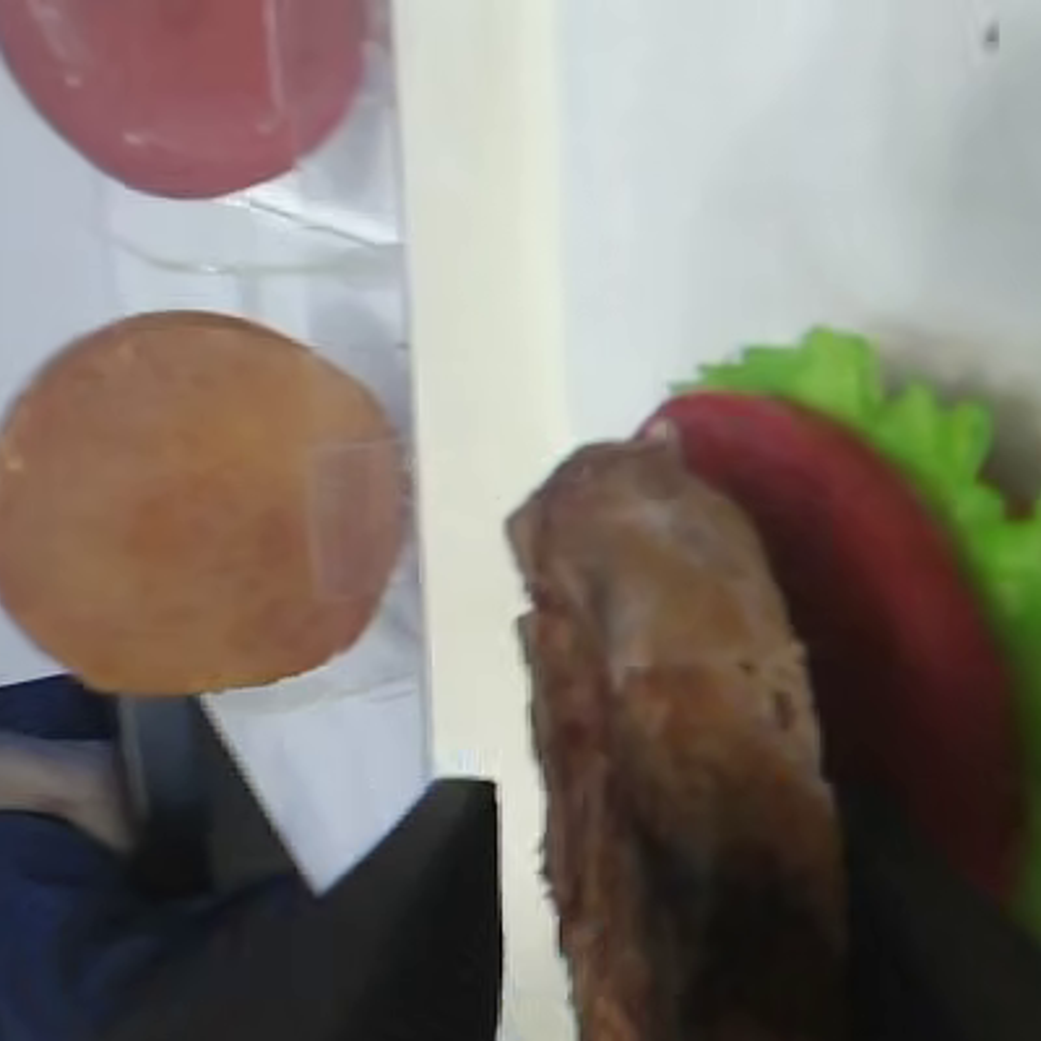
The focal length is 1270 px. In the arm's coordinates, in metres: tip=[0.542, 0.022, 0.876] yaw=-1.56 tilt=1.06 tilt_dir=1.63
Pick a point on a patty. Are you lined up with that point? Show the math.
Patty: pixel (677, 857)
Spot straight below the gripper: (865, 782)
Error right in the image ≈ 0.013 m, ignoring height (the point only appears left of the landing spot because of the viewpoint)
Error up in the image ≈ 0.010 m, ignoring height (the point only appears below the landing spot because of the viewpoint)
Image right, in the arm's axes = (cos(yaw), sin(yaw)) = (cos(-1.56), sin(-1.56)) = (0.011, -1.000)
Image up, in the arm's axes = (-sin(yaw), cos(yaw)) = (1.000, 0.011)
Move = error right · image right + error up · image up = 0.013 · (0.011, -1.000) + 0.010 · (1.000, 0.011) = (0.010, -0.013) m
Target = tip + move = (0.542, 0.022) + (0.010, -0.013) = (0.552, 0.009) m
Length of the move = √(0.010² + (-0.013)²) = 0.016 m
Lined up (within 0.02 m)? 0.016 < 0.02, so yes
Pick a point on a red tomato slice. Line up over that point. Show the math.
Red tomato slice: pixel (878, 623)
Spot straight below the gripper: (865, 782)
Error right in the image ≈ -0.002 m
Error up in the image ≈ 0.017 m
Image right, in the arm's axes = (cos(yaw), sin(yaw)) = (cos(-1.56), sin(-1.56)) = (0.011, -1.000)
Image up, in the arm's axes = (-sin(yaw), cos(yaw)) = (1.000, 0.011)
Move = error right · image right + error up · image up = -0.002 · (0.011, -1.000) + 0.017 · (1.000, 0.011) = (0.017, 0.002) m
Target = tip + move = (0.542, 0.022) + (0.017, 0.002) = (0.559, 0.024) m
Length of the move = √(0.017² + 0.002²) = 0.017 m
Already lined up (within 0.02 m)? 0.017 < 0.02, so yes
